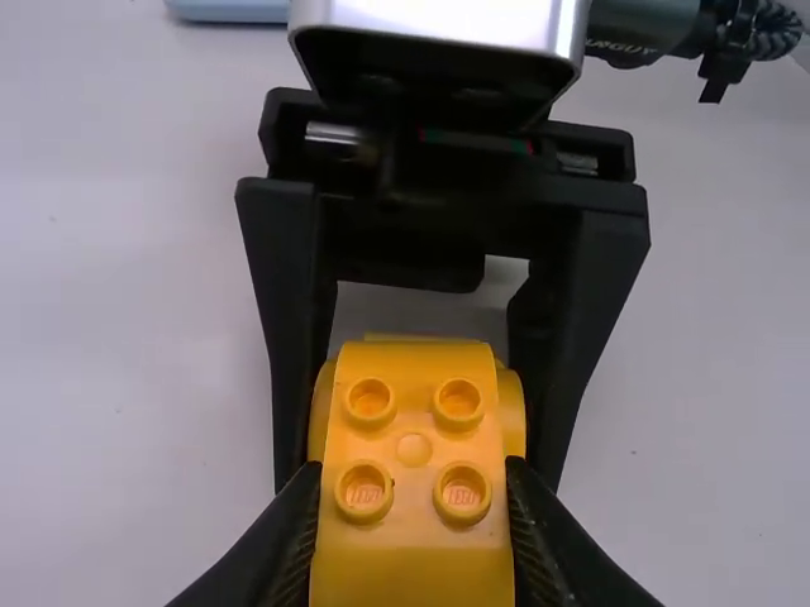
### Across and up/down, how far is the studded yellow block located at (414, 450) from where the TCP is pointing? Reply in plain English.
It needs 0.001 m left and 0.013 m up.

